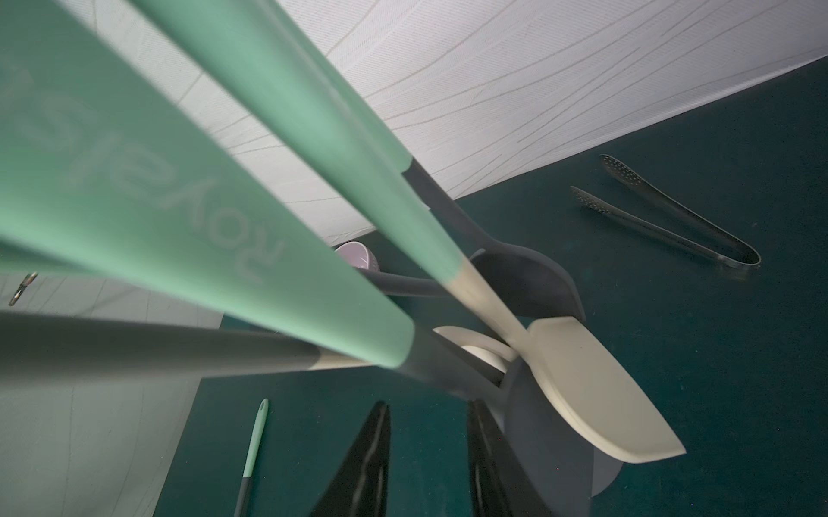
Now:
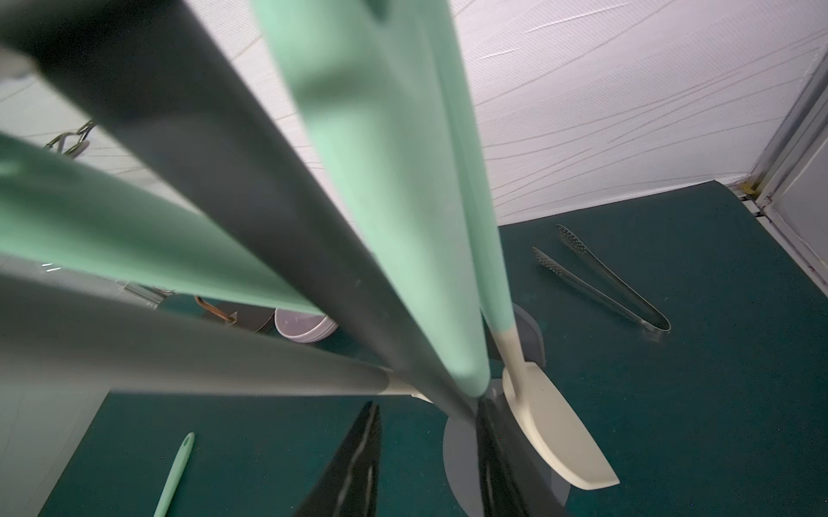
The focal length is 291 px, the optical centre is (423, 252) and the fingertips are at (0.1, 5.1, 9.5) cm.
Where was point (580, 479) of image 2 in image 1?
[625, 452]
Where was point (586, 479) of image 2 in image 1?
[634, 452]
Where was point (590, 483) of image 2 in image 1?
[640, 455]
